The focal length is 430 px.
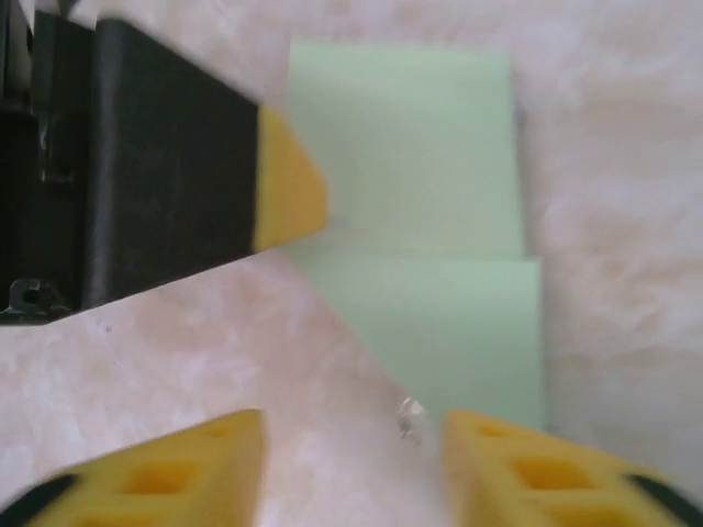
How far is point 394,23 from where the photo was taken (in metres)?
0.256

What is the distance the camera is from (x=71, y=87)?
75 mm

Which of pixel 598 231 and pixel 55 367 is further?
pixel 55 367

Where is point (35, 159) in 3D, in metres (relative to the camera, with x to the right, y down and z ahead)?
(-0.056, -0.019, 0.076)

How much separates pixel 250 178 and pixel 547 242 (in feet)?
0.446

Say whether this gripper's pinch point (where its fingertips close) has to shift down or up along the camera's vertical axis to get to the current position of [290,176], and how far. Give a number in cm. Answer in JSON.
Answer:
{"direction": "up", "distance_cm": 5.7}

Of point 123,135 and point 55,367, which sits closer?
point 123,135

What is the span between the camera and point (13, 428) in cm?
23.4

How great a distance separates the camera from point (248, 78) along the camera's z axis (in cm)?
28.0

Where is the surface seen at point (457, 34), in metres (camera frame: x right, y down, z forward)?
(0.058, -0.129, 0.237)

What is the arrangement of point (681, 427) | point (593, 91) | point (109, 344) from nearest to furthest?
point (681, 427), point (593, 91), point (109, 344)

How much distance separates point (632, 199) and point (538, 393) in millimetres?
89

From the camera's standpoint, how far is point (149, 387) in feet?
0.707

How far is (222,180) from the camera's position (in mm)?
86

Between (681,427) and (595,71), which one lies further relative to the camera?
(595,71)

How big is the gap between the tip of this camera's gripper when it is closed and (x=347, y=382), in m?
0.091

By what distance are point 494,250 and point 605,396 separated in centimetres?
6.5

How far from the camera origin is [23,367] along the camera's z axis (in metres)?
0.249

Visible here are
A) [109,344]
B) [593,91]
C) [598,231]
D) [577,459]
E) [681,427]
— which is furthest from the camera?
[109,344]

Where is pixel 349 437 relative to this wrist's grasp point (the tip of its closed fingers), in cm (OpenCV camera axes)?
(-0.1, 3.3, 8.2)

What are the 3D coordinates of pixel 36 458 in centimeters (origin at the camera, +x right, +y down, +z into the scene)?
(-16.4, 9.9, 22.2)

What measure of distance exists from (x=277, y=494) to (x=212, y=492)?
12.6 centimetres

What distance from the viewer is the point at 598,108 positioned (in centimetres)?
19.4

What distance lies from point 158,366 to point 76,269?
0.503ft

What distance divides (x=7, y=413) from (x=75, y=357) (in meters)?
0.050

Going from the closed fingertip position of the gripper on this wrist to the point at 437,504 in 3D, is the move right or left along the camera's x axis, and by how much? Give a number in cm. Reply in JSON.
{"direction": "right", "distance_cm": 3.1}

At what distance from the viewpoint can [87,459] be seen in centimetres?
21.2
